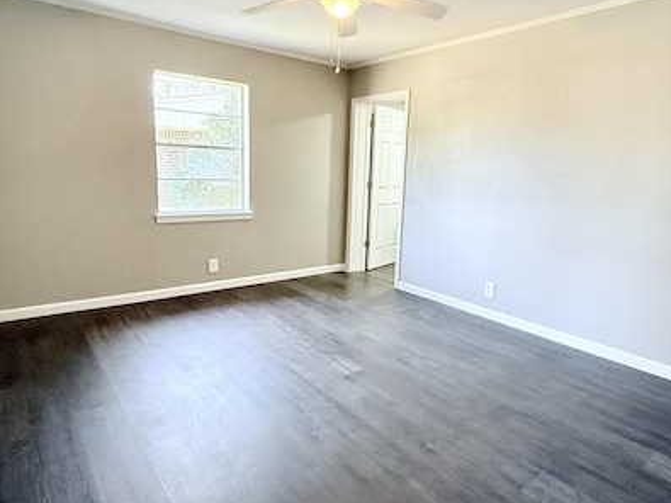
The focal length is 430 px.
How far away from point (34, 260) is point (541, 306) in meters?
4.01

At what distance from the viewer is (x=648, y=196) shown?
2742 mm

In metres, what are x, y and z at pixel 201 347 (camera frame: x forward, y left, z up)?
(3.12, 0.94, -0.67)

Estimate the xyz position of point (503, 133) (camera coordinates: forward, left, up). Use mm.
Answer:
(3517, -1408, 988)

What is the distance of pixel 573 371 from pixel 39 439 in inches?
120

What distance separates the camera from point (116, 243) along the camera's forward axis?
3854mm

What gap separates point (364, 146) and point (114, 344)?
3.38 metres

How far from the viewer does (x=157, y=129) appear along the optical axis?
392cm

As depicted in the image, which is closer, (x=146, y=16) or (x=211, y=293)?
(x=146, y=16)

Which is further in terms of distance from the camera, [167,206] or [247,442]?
[167,206]

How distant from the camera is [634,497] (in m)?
1.76

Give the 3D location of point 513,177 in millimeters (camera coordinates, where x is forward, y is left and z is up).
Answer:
(3491, -1478, 614)

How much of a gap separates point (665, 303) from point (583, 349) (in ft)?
2.13

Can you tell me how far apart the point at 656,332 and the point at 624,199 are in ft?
2.94

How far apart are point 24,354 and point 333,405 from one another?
2087 millimetres

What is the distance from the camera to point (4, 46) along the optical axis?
314 centimetres

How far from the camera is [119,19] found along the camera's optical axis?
354 centimetres

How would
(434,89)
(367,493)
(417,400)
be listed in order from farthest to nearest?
1. (434,89)
2. (417,400)
3. (367,493)

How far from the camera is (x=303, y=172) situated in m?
4.89

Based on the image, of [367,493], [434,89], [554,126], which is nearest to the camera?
[367,493]

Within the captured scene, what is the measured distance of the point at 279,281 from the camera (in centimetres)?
490

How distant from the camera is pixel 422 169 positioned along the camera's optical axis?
428 cm

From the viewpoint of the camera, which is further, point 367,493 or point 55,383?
point 55,383
